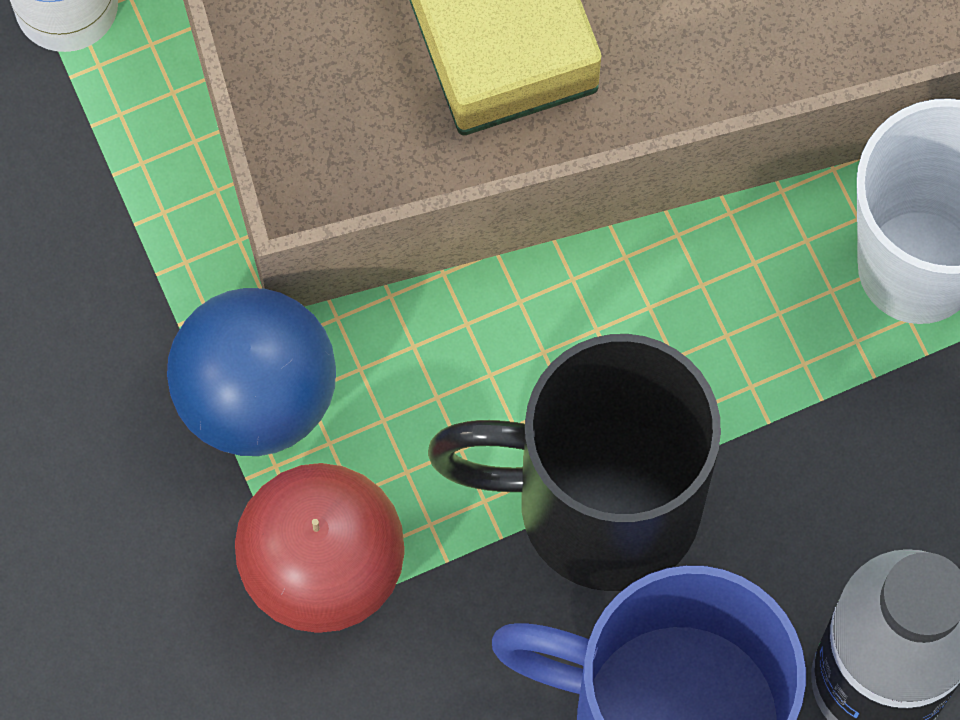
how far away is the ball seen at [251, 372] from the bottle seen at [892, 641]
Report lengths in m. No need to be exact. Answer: Approximately 0.3 m.
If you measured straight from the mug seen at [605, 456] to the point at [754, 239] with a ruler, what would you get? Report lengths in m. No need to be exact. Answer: approx 0.1 m
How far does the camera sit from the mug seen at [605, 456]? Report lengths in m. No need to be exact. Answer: Maybe 1.4 m.
